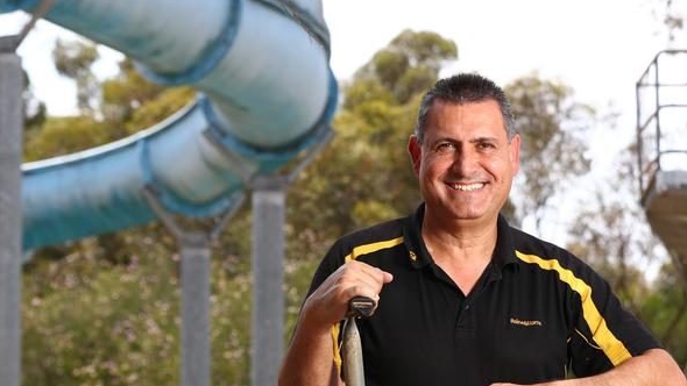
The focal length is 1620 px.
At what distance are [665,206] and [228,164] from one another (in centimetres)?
392

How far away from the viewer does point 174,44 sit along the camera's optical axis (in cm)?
1182

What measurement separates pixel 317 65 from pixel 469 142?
10.1 meters

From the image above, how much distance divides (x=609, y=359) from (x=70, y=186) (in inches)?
548

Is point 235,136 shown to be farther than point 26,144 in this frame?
No

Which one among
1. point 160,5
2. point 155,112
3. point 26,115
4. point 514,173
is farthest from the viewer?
point 26,115

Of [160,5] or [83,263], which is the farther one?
[83,263]

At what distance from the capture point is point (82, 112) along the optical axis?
38.1 meters

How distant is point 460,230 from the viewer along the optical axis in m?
2.95

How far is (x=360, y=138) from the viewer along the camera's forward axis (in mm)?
29743

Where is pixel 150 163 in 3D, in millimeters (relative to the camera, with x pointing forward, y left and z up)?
(15634, 1866, 288)

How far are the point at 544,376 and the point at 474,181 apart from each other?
1.21 feet

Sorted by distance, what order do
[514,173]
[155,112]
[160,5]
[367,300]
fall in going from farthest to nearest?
[155,112], [160,5], [514,173], [367,300]

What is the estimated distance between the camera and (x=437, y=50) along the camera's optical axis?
3539cm

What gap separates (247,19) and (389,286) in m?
9.38

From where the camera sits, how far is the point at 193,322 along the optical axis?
14789mm

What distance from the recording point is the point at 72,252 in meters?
32.1

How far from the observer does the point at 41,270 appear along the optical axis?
98.2 feet

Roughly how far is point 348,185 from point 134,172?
42.9 ft

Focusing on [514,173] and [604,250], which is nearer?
[514,173]

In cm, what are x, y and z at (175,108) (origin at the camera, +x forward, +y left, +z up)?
(3124, 325, 163)

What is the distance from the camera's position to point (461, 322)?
2855mm

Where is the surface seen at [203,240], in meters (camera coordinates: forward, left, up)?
(15.13, 1.32, -0.44)
